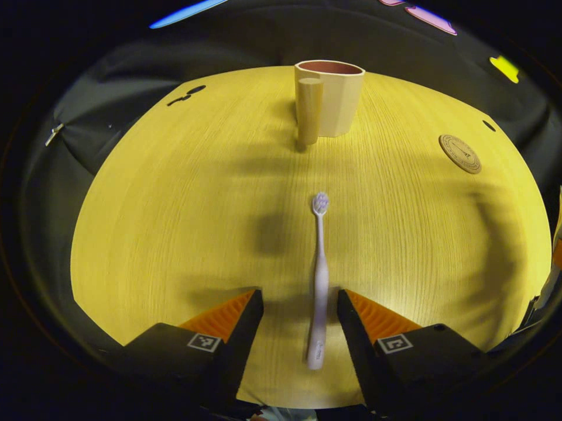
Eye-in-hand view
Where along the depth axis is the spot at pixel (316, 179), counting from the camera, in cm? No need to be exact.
about 17 cm
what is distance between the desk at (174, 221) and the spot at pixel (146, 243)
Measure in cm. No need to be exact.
about 5 cm
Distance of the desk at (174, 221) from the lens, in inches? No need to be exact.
about 7 in
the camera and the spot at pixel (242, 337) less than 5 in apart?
yes
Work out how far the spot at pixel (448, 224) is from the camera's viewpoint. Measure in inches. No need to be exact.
about 5 in
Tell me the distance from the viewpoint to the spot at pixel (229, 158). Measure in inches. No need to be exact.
about 8 in
